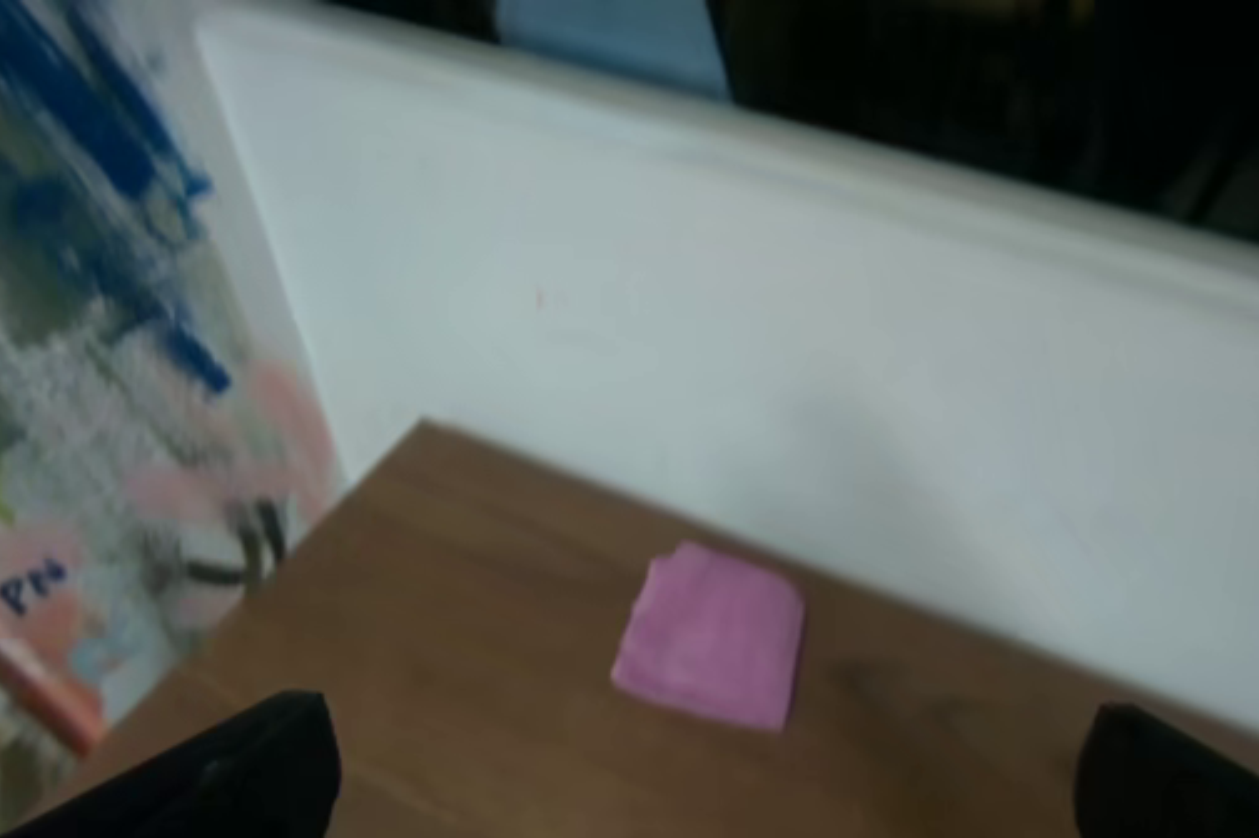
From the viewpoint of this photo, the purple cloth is 70 cm away.
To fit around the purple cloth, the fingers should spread 15 cm.
